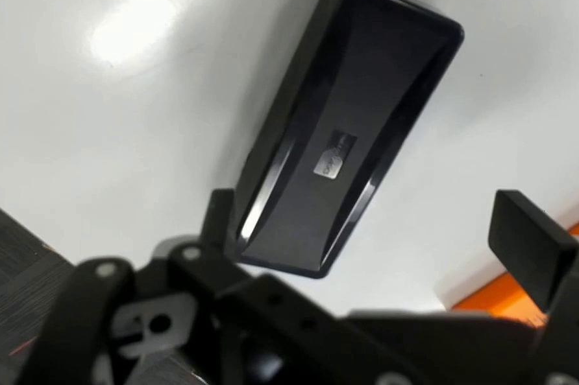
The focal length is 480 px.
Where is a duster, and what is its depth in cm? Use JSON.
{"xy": [350, 119], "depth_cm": 18.9}
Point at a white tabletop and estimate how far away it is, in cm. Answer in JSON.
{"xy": [54, 133], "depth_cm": 19.9}
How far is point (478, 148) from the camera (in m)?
0.226
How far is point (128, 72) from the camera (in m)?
0.191
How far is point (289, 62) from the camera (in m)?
0.196
